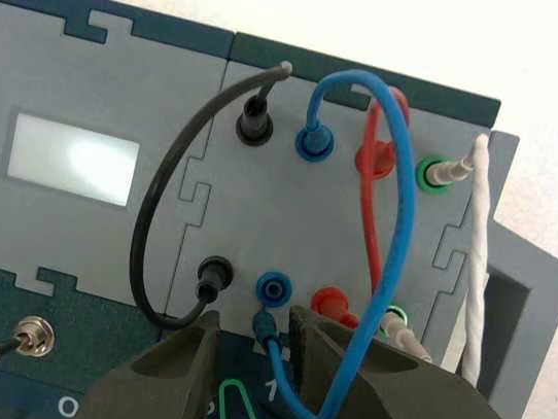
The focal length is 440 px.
If x were measured rightward from the left edge, which of the display and the image centre would have the higher x, the object or the centre?
The centre
Would a small pan to the right move the display closer to the edge of the picture?
Yes
